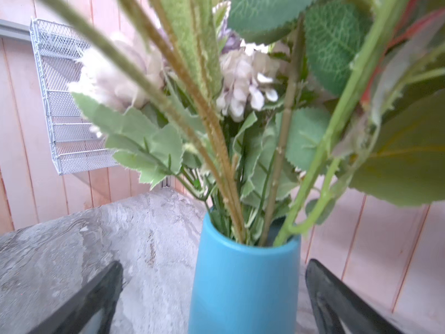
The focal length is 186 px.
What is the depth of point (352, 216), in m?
0.356
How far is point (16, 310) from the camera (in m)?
0.281
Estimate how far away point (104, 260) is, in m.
0.379
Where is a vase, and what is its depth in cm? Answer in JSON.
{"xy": [244, 288], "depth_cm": 11.2}
